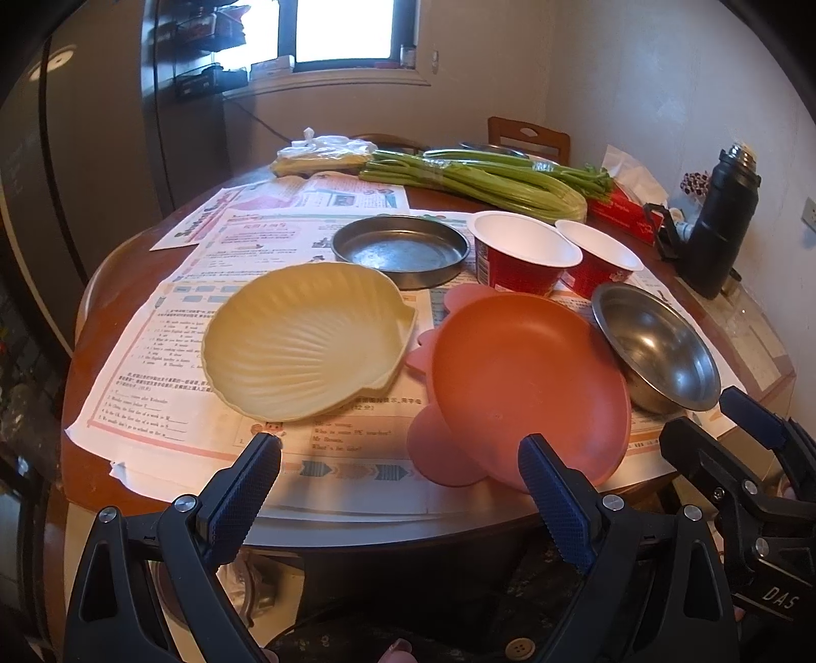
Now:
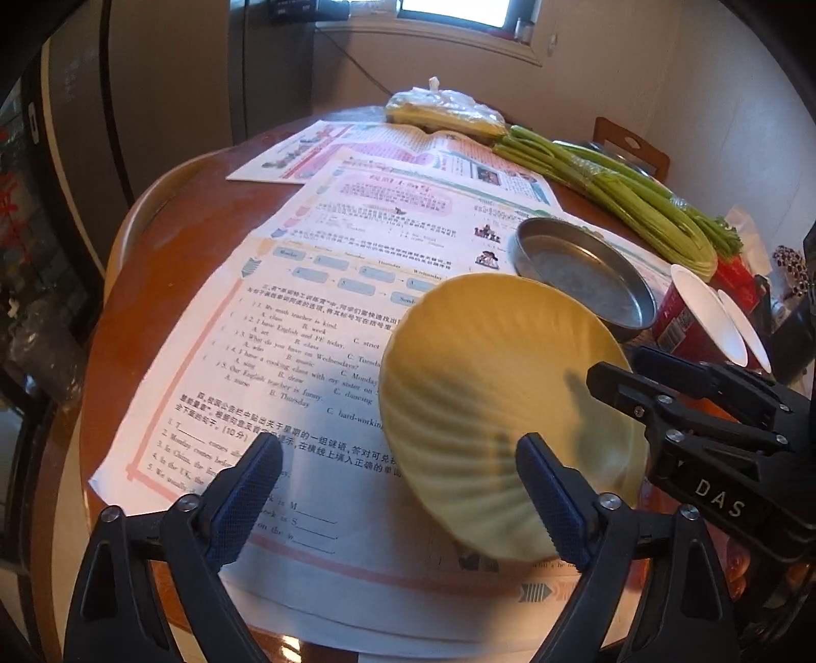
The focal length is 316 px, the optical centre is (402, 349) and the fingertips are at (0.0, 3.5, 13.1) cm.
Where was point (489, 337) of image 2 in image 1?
[276, 307]
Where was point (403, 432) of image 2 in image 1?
[213, 370]
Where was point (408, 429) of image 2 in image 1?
[216, 368]
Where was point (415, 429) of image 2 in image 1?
[221, 368]
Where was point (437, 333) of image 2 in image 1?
[237, 315]
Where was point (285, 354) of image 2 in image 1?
[174, 344]
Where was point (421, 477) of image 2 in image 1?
[225, 391]
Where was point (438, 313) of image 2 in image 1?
[238, 304]
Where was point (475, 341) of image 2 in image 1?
[265, 312]
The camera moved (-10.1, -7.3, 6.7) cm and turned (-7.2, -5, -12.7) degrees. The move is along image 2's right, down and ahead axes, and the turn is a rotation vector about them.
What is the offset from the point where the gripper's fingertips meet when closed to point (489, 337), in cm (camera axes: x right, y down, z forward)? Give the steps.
In image 1: (276, 307)
Lens distortion: small
Corrected for the turn = (276, 307) rotated by (7.2, 5, 12.7) degrees = (320, 244)
Disparity in x = 320 - 489 = -169 px
Pixels from centre = 320 - 402 = -82 px
Depth = (focal length * move right - pixels from centre * move ahead) / disparity = (316 * (-10.1) - (-82) * 6.7) / (-169) = (-3191.6 - (-549.4)) / (-169) = -2642.2 / (-169) = 15.6 cm
Right of the camera = (x - centre x) * depth / focal length = (489 - 402) * 15.6 / 316 = 4.3 cm
Down from the camera = (y - centre y) * depth / focal length = (337 - 349) * 15.6 / 316 = -0.6 cm
From the fingertips = (right, down, depth) - fingertips = (4.3, -0.6, 15.6) - (0.0, 3.5, 13.1) = (4.3, -4.1, 2.5) cm
Between the fingers? no
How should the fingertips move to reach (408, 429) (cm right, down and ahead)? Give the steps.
In image 1: (216, 368)
Lens distortion: too large to triangulate
Depth ≈ 12.1 cm
Right of the camera ≈ 0.3 cm
Down from the camera ≈ 3.2 cm
From the fingertips = (right, down, depth) - fingertips = (0.3, 3.2, 12.1) - (0.0, 3.5, 13.1) = (0.3, -0.3, -1.0) cm
Between the fingers? yes
